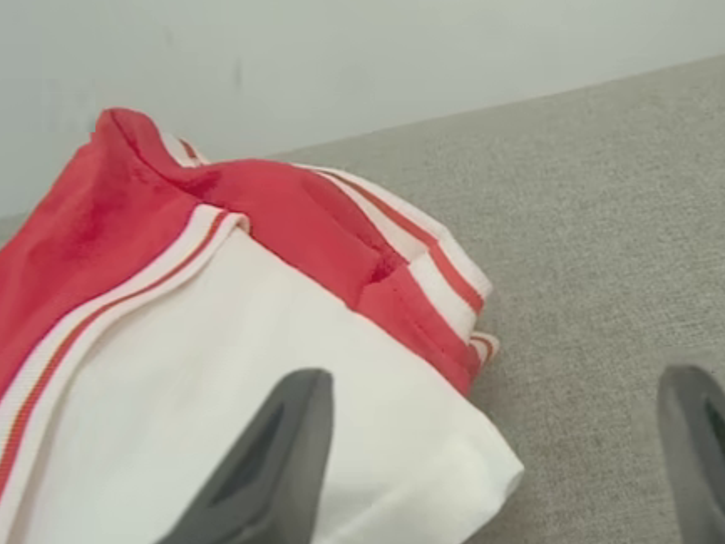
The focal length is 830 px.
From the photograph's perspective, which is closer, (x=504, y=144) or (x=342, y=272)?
(x=342, y=272)

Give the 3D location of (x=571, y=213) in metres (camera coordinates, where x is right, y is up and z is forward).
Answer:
(0.075, 0.021, 0.288)

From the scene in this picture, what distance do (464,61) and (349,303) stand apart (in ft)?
1.25

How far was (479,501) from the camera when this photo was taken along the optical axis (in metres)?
0.16

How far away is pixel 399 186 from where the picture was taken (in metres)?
0.34

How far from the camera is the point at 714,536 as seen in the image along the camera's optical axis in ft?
0.26

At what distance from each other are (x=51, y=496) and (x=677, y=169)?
23.2 cm

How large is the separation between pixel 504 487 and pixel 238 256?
9.5 centimetres

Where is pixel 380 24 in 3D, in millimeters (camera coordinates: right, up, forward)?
(13, 159, 540)

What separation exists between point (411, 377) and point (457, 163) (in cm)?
19.0

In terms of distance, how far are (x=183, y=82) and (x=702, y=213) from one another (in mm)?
393

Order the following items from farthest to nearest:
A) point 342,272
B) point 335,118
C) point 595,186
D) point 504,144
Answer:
point 335,118 → point 504,144 → point 595,186 → point 342,272

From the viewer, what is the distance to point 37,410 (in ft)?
0.64

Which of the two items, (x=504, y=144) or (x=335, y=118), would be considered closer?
(x=504, y=144)

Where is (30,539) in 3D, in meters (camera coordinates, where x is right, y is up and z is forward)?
(-0.068, -0.056, 0.183)

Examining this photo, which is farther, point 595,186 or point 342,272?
point 595,186

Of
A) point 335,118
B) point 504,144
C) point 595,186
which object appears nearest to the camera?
point 595,186

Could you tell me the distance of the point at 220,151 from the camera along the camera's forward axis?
0.59 meters

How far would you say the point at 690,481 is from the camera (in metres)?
0.09

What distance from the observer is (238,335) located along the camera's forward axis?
0.20 m

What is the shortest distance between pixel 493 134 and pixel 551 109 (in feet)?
0.12

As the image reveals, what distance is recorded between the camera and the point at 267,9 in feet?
1.78

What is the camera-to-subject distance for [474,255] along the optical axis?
0.28 m
